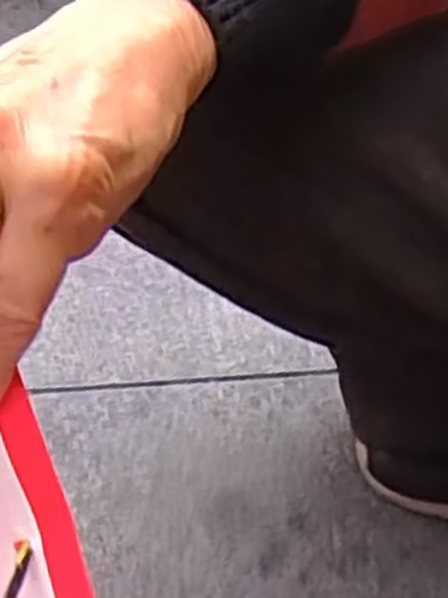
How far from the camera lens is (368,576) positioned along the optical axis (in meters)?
0.61

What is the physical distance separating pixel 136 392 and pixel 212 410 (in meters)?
0.06

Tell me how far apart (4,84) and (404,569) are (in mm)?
466

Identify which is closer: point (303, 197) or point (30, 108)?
point (30, 108)

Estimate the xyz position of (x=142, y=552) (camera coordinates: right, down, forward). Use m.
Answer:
(-0.053, 0.161, 0.602)

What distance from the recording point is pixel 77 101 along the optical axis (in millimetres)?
250

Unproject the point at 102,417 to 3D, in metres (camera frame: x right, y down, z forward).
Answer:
(-0.085, 0.082, 0.648)

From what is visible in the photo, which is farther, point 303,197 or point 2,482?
point 303,197

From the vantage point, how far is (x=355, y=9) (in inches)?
13.58

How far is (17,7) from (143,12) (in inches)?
26.19

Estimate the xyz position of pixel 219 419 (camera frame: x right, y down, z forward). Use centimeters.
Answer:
(-0.4, 8.4, 66.3)

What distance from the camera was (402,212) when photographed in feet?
1.26

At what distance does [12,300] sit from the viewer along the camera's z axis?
0.25 metres

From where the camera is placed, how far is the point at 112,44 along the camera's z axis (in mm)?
278

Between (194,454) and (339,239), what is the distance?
290 mm

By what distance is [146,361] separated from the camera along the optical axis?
68.2 cm

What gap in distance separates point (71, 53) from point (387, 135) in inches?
5.96

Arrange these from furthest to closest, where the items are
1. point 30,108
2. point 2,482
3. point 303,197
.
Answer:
point 303,197 → point 2,482 → point 30,108

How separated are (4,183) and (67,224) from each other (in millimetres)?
19

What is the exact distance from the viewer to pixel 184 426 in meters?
0.66

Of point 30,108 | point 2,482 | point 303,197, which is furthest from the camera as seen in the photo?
point 303,197

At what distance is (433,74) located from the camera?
383mm
